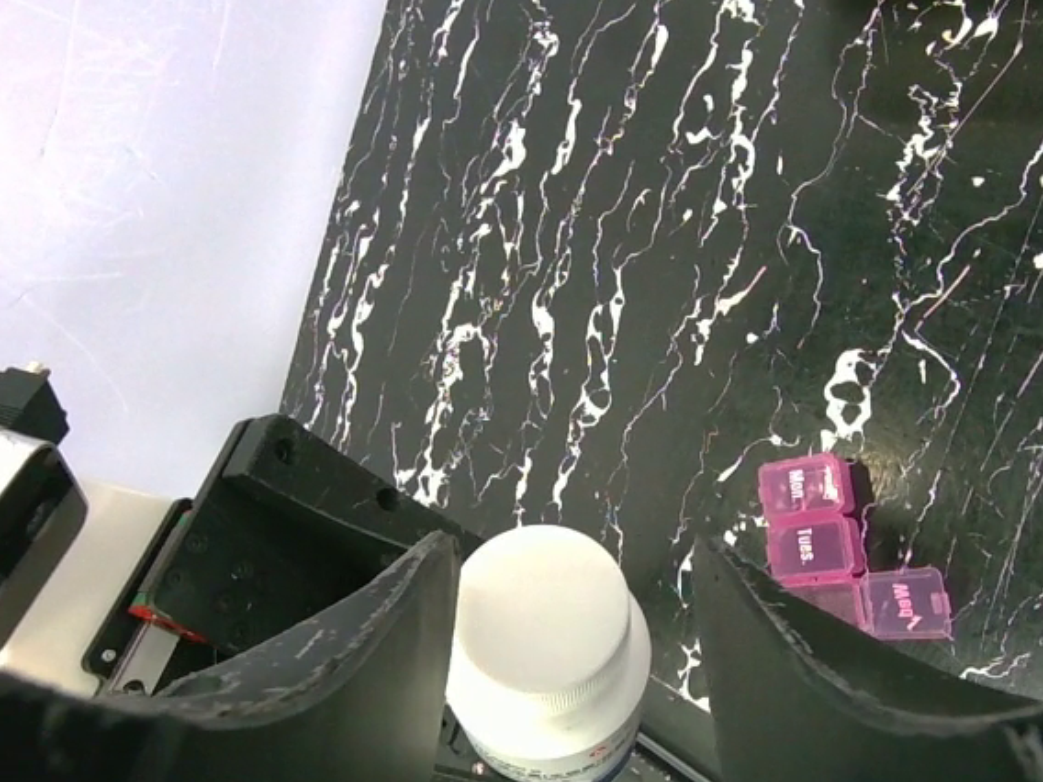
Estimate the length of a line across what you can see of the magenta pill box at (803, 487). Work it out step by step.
Real span ≈ 4.2 cm
Opposite edges: (761, 495), (850, 480)
Apparent span = √((850 - 761)² + (495 - 480)²) = 90 px
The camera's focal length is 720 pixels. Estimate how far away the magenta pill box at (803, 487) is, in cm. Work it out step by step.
Depth = focal length × real span / apparent span = 720 × 4.2 / 90 = 33.6 cm
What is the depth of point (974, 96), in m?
0.329
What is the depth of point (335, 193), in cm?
68.6
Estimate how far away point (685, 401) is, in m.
0.410
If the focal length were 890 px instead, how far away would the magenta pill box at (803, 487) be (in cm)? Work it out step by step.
Depth = focal length × real span / apparent span = 890 × 4.2 / 90 = 41.5 cm
